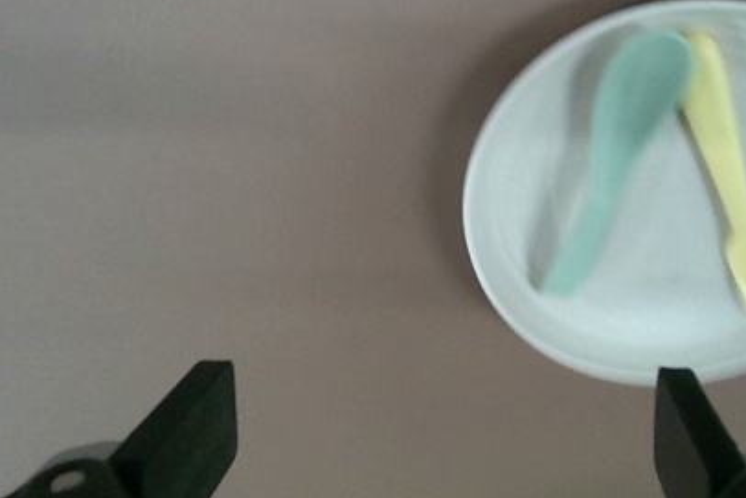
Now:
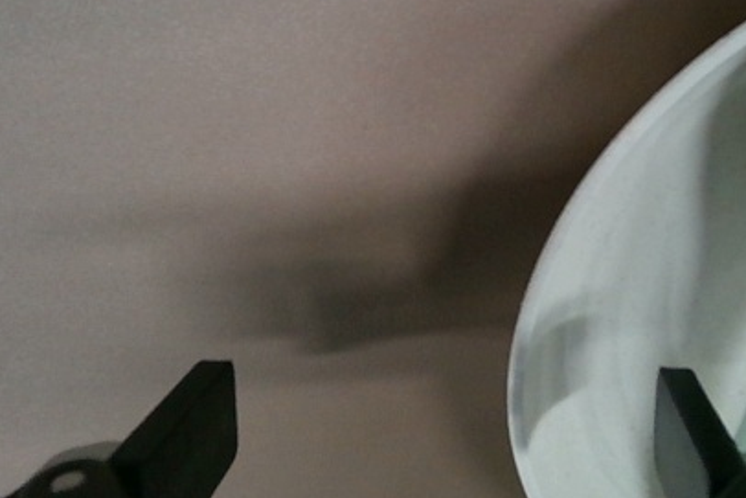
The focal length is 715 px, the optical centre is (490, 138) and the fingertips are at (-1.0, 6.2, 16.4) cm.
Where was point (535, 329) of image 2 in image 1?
[483, 157]
